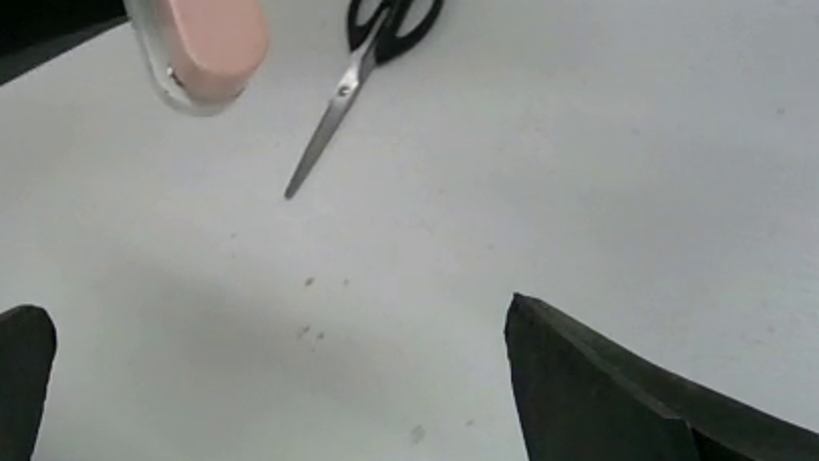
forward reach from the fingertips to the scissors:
301 mm
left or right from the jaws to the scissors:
Right
